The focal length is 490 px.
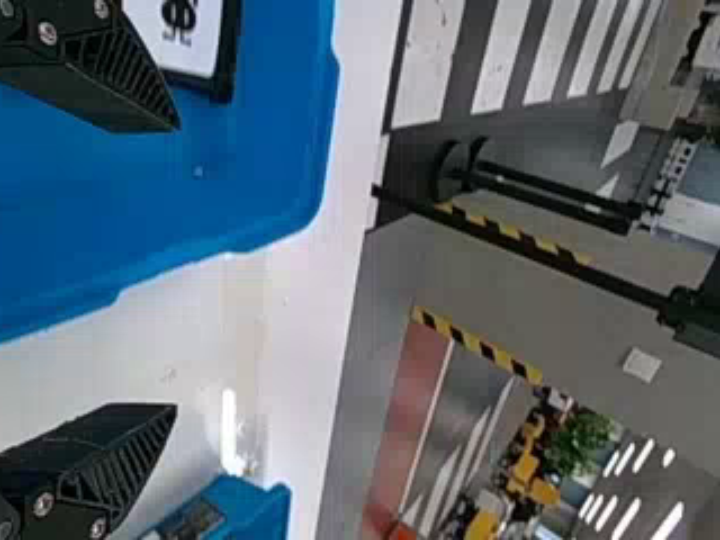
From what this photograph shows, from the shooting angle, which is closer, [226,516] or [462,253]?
[226,516]

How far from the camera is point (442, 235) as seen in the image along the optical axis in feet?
8.629

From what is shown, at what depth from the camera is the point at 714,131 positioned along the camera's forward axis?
9378 millimetres

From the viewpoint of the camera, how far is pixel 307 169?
1.133 feet

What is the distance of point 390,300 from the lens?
8.565 ft

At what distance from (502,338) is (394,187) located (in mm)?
1028

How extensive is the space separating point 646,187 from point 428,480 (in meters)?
8.181

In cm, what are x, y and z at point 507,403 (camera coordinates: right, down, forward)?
(217.9, 198.8, 723.3)

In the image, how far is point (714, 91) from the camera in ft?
30.245

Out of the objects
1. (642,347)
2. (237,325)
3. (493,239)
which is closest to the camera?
(237,325)

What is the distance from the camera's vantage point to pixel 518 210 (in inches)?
104.30

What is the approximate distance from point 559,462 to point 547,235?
28.952 feet

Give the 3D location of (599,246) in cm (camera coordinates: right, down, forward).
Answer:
(117.9, -11.6, 240.3)

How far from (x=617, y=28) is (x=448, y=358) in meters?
3.133

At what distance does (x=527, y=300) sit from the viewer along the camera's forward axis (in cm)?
243.9

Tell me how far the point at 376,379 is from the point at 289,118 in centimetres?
269.6

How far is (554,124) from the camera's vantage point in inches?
148.08

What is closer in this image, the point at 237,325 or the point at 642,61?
the point at 237,325

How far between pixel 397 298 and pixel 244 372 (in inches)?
86.33

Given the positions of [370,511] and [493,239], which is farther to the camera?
[370,511]

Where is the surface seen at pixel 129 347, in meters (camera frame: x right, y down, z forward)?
(-0.177, 0.060, 0.370)

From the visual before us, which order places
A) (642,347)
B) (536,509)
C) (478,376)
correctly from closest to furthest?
(642,347), (478,376), (536,509)

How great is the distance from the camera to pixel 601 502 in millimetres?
8592
